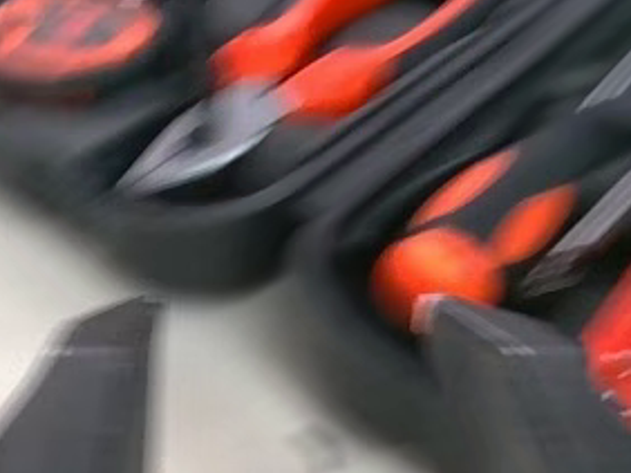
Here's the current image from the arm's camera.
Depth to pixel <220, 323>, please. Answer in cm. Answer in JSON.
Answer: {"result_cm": 21.0}
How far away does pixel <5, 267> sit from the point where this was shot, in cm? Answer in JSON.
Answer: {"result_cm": 22.1}
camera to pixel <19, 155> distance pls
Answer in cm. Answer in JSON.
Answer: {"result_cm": 21.9}
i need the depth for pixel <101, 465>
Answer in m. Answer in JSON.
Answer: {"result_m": 0.071}
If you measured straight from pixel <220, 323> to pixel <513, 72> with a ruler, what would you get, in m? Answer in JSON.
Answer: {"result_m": 0.111}
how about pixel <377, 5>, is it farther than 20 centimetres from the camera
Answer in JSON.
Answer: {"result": true}
